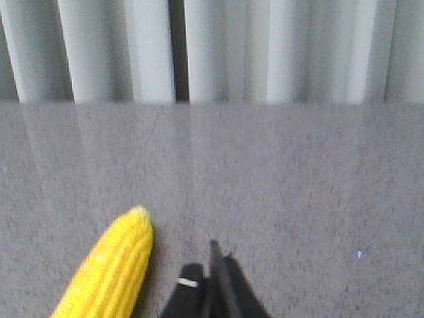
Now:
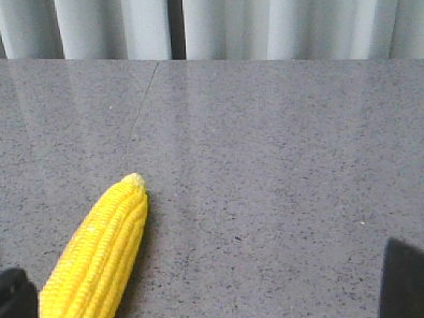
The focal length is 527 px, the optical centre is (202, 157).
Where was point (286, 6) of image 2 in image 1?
[284, 53]
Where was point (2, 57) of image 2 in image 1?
[14, 98]
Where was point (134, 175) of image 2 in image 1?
[140, 208]
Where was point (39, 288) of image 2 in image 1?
[47, 313]
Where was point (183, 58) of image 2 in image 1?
[186, 98]
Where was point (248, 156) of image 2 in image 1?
[249, 192]
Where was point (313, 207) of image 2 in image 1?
[312, 240]
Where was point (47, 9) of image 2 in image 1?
[59, 55]
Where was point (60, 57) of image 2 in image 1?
[69, 98]
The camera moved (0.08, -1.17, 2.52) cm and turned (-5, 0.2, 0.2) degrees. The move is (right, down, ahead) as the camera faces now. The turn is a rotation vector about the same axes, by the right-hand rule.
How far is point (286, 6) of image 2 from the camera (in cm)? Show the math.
Same point in image 1: (284, 53)
Lens distortion: small
With the camera's turn undone = (284, 53) rotated by (5, -0.2, -0.2) degrees = (283, 4)
Shift in x = 283 - 286 = -3 px, too small to triangulate
Depth: about 70.0 cm
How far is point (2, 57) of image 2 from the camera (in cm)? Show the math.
Same point in image 1: (14, 98)
Lens distortion: small
With the camera's turn undone = (14, 98) rotated by (5, -0.2, -0.2) degrees = (9, 51)
Shift in x = 9 - 2 = 7 px, too small to triangulate
Depth: about 80.6 cm
